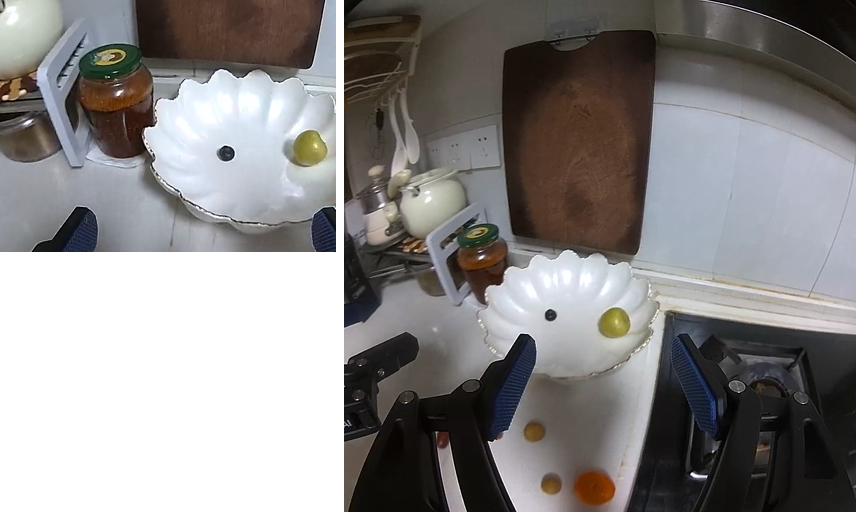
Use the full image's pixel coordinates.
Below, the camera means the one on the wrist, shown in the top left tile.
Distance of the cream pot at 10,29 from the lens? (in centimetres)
30.9 centimetres
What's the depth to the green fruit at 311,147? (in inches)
15.1 inches
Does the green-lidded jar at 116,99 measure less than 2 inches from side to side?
no
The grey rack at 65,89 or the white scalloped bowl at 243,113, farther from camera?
the white scalloped bowl
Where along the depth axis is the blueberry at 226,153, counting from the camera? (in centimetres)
41.5 centimetres
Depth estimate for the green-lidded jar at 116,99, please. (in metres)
0.358 metres
